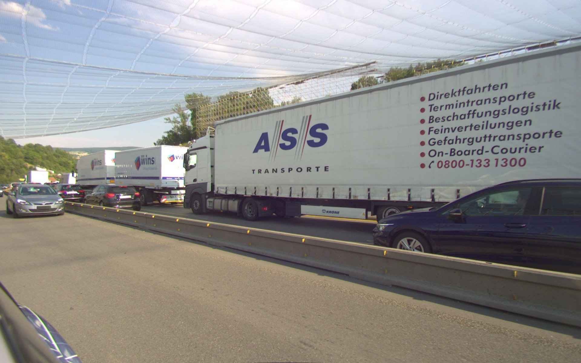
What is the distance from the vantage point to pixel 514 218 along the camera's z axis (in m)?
4.20

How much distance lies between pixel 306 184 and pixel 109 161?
2034 centimetres

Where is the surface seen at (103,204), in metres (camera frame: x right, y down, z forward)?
(-8.84, 1.14, 14.59)

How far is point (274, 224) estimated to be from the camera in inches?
423

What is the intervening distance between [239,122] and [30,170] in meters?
66.0

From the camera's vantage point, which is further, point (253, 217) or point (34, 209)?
point (34, 209)

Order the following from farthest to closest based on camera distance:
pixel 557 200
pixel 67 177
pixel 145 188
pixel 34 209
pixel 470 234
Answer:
pixel 67 177 > pixel 145 188 > pixel 34 209 > pixel 557 200 > pixel 470 234

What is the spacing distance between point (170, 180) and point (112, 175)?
30.1ft

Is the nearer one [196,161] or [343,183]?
[343,183]

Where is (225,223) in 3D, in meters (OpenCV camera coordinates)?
(-2.25, 1.55, 11.34)

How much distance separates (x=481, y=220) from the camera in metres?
4.37

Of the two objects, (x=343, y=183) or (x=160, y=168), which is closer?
(x=343, y=183)

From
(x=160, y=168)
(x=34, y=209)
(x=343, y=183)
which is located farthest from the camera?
(x=160, y=168)

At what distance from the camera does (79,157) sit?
28524 mm

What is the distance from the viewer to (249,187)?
11516mm

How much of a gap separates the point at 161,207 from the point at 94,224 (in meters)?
7.19

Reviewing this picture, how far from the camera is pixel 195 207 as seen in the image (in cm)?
1406

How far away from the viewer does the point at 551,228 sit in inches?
154

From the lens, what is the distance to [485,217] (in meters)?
4.36

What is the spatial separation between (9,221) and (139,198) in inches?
192

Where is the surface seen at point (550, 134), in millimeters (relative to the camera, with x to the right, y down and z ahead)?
(5175, -869, 5912)

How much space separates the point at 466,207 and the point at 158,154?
16.7 meters

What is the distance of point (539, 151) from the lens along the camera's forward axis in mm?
5995
